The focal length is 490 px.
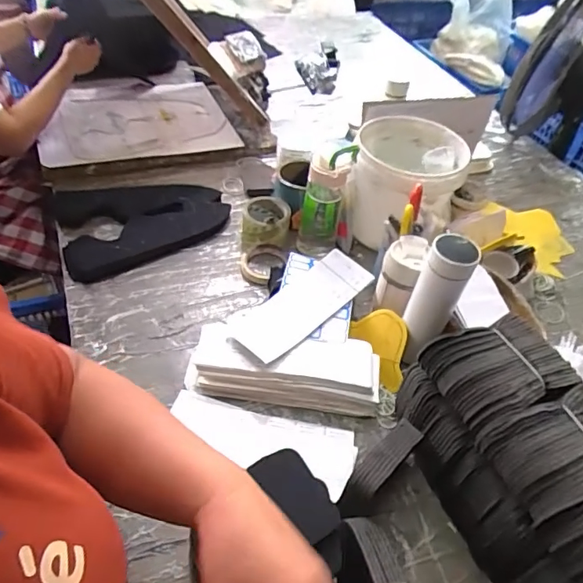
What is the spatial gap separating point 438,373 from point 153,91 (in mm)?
1027

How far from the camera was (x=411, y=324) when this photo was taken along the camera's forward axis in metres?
0.762

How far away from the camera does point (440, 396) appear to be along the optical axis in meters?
0.629

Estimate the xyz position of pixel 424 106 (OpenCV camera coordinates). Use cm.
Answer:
(27.9, -39.0, 103.0)

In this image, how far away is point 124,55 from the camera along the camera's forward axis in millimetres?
1305

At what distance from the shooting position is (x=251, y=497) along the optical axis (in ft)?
1.130

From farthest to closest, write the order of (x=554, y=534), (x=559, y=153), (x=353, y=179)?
1. (x=559, y=153)
2. (x=353, y=179)
3. (x=554, y=534)

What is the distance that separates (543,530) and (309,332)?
38.7cm

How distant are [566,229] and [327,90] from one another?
2.225ft

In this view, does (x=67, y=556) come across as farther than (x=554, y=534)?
No

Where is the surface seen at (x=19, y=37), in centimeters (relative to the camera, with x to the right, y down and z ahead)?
(-60.3, -56.3, 108.6)

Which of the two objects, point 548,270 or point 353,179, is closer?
point 353,179

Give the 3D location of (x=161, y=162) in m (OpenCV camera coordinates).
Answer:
(-0.287, -0.285, 1.085)

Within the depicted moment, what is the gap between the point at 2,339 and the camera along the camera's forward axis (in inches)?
13.16

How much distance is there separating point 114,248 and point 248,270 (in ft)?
0.787

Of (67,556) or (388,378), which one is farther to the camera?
(388,378)

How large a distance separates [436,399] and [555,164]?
2.983 feet

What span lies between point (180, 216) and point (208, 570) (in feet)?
2.377

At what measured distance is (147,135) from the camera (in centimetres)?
112.1

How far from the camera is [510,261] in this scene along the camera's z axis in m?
0.868

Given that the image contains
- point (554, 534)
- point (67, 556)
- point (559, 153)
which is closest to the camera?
point (67, 556)

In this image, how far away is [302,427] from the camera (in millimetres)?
699

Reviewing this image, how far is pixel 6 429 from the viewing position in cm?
28.0
